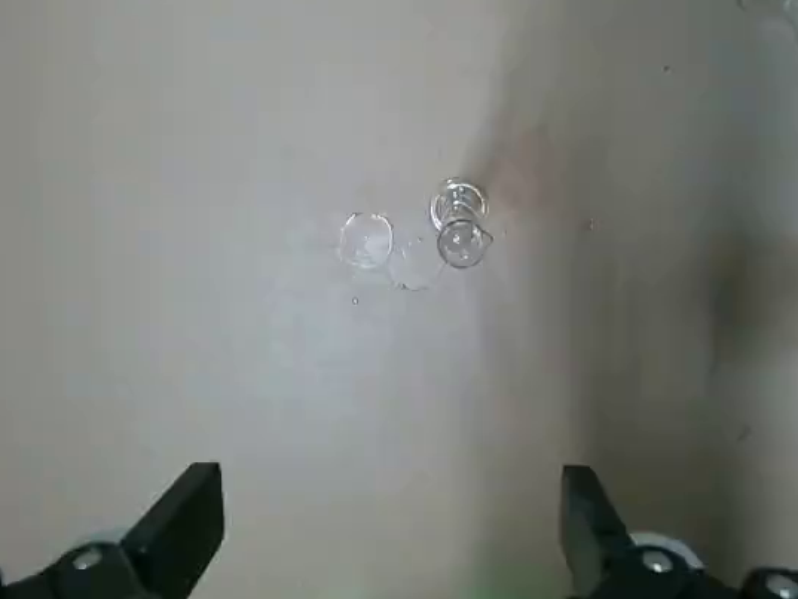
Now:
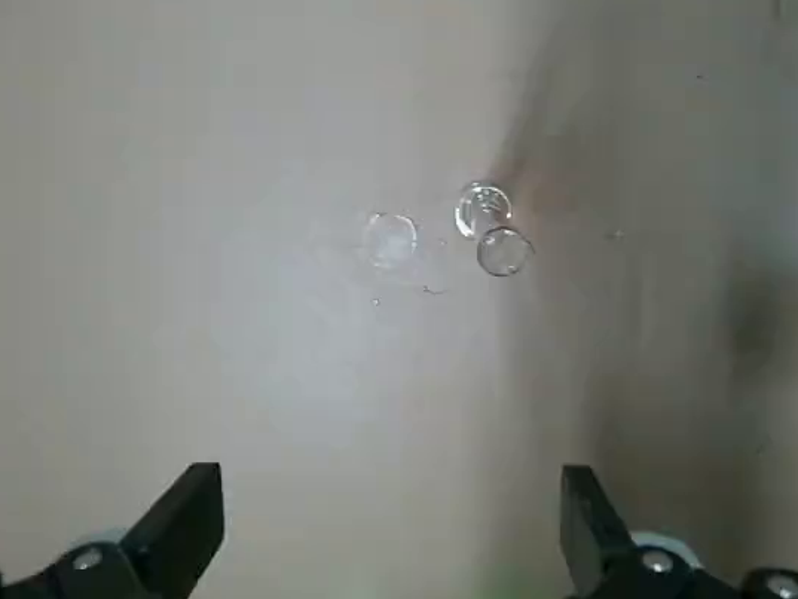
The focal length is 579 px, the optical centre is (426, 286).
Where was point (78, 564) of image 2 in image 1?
on the gripper
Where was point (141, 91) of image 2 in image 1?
[118, 99]
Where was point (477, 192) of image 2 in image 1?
[452, 189]
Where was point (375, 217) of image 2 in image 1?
[352, 217]
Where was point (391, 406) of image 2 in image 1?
[374, 404]
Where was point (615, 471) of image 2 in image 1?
[600, 464]
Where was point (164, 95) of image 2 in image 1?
[140, 103]
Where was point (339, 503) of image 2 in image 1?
[326, 502]
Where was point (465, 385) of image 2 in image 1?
[447, 381]
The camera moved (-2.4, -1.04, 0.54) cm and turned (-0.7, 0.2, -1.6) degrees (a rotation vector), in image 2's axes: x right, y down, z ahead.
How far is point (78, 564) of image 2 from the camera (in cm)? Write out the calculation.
Match in image 1: it moves with the camera, so can't triangulate
Estimated depth ≈ 9.6 cm
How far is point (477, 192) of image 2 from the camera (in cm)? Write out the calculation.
Match in image 1: (452, 189)
Lens distortion: small
Without the rotation = (452, 189) rotated by (0.7, -0.2, 1.6) degrees = (453, 182)
Parallax in x = 453 − 477 = -24 px
Pixels from centre = 453 − 426 = 27 px
Depth = (focal length × move right − pixels from centre × move ahead) ÷ parallax = (579 × (-2.4) − 27 × 0.54) ÷ (-24) = (-1389.6 − 14.58) ÷ (-24) = -1404.18 ÷ (-24) = 58.5 cm
